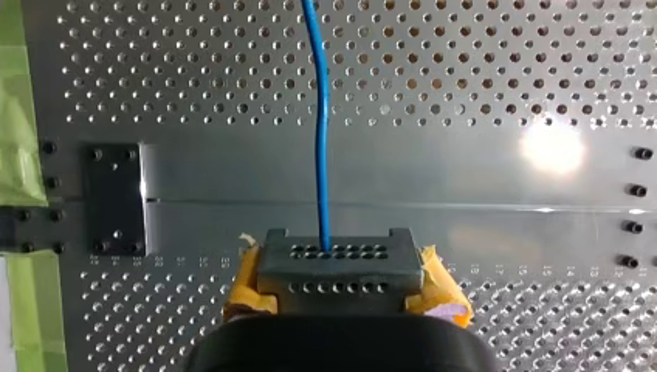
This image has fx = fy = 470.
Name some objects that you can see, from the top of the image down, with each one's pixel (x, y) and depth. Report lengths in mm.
- black screw: [48, 148], 405 mm
- green tape: [20, 172], 409 mm
- black screw: [50, 182], 412 mm
- black screw: [632, 189], 383 mm
- black metal plate: [115, 202], 409 mm
- black screw: [631, 227], 388 mm
- black screw: [631, 262], 392 mm
- green tape: [34, 281], 431 mm

